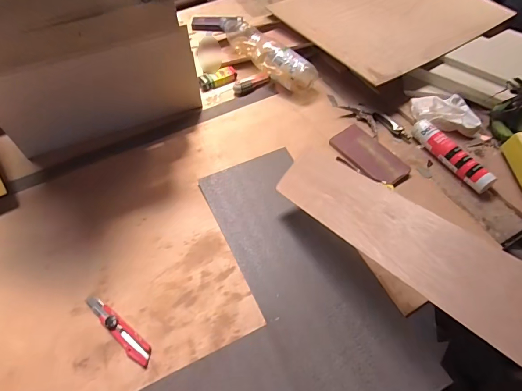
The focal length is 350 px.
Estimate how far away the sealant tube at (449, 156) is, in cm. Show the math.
Opposite edges: (414, 124), (489, 187)
Physical span across the line of sight ~ 23.7 cm
Apparent span = sqrt((489 - 414)**2 + (187 - 124)**2) = 98 px
Depth = focal length * physical span / apparent span = 350 * 23.7 / 98 = 84.6 cm
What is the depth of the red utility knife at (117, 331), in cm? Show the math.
Opposite edges: (86, 298), (149, 361)
Physical span across the line of sight ~ 16.0 cm
Apparent span = sqrt((149 - 86)**2 + (361 - 298)**2) = 89 px
Depth = focal length * physical span / apparent span = 350 * 16.0 / 89 = 62.9 cm
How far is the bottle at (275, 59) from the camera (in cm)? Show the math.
Opposite edges: (221, 22), (313, 85)
Physical span across the line of sight ~ 32.2 cm
Apparent span = sqrt((313 - 221)**2 + (85 - 22)**2) = 112 px
Depth = focal length * physical span / apparent span = 350 * 32.2 / 112 = 100.6 cm
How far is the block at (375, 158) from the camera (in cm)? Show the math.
Opposite edges: (338, 132), (401, 182)
Physical span across the line of sight ~ 19.5 cm
Apparent span = sqrt((401 - 338)**2 + (182 - 132)**2) = 80 px
Depth = focal length * physical span / apparent span = 350 * 19.5 / 80 = 85.3 cm
